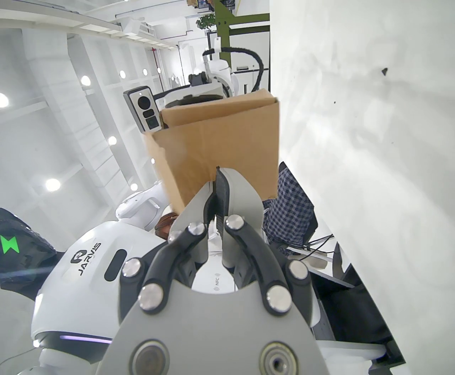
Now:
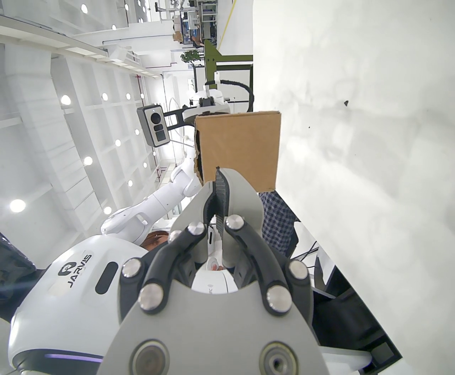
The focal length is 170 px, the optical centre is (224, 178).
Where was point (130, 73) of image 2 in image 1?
[145, 46]
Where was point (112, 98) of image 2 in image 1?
[130, 75]
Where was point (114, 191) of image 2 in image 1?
[139, 169]
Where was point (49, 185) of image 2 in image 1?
[80, 165]
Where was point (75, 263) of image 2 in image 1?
[86, 251]
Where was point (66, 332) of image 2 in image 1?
[77, 316]
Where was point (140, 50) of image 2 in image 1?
[153, 20]
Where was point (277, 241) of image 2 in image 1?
[294, 225]
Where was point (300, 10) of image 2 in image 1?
out of view
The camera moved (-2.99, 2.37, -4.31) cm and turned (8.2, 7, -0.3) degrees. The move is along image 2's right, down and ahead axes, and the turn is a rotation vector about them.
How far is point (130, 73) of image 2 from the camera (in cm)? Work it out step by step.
Same point in image 1: (145, 46)
Lens distortion: too large to triangulate
Depth ≈ 589.4 cm
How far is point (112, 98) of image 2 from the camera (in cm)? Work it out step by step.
Same point in image 1: (130, 75)
Lens distortion: too large to triangulate
Depth ≈ 499.7 cm
